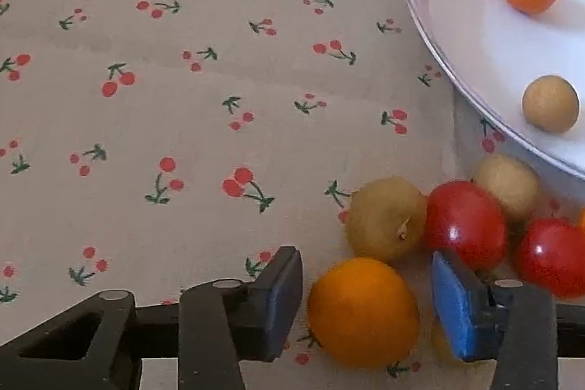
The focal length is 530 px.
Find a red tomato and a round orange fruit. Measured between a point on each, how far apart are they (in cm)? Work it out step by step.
Red tomato: pixel (463, 215), depth ≈ 17.3 cm
Round orange fruit: pixel (363, 313), depth ≈ 14.7 cm
Offset across the image ≈ 4.2 cm
Depth offset = 17.3 - 14.7 = 2.6 cm
Total distance = sqrt(offset across the image^2 + depth offset^2) = sqrt(4.2^2 + 2.6^2) = 4.9 cm
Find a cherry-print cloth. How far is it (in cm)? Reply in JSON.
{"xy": [154, 80], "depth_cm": 19.1}
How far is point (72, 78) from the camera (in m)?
0.18
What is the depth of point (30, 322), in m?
0.14
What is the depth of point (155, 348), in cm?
9.0
